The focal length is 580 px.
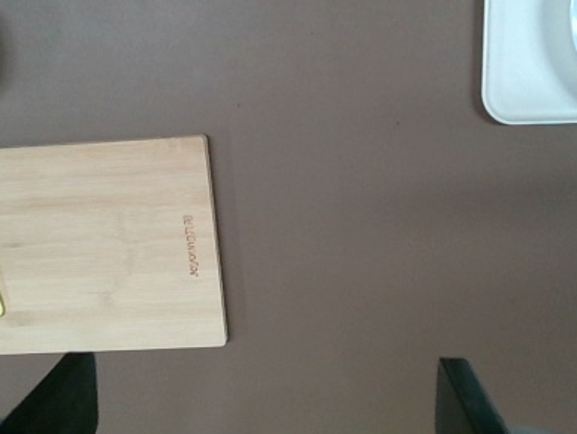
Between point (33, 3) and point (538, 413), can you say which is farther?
point (538, 413)

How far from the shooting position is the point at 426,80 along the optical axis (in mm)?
584

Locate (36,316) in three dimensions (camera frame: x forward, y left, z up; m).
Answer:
(0.671, 0.284, -0.111)

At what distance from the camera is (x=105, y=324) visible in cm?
66.8

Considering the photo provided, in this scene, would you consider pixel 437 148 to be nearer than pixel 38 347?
Yes

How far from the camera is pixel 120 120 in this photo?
61.4 cm

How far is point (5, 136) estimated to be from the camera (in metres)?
0.626

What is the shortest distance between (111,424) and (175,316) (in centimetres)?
17.2

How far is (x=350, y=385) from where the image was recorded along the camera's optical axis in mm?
686

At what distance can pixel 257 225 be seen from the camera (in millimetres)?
638

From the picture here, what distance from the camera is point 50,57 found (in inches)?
23.62

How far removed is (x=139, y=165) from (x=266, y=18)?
0.663 feet

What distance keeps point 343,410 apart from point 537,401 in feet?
0.739

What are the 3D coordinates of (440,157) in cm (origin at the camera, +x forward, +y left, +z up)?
(60.5, -16.0, 6.3)

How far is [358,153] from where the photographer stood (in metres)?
0.609

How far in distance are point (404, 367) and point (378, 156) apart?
24.8cm

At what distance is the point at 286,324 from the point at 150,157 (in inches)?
9.42

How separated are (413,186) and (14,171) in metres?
0.427

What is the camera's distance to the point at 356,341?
670 mm

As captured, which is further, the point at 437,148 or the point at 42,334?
the point at 42,334

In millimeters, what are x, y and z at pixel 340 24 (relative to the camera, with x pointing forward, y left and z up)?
(574, -52, 195)
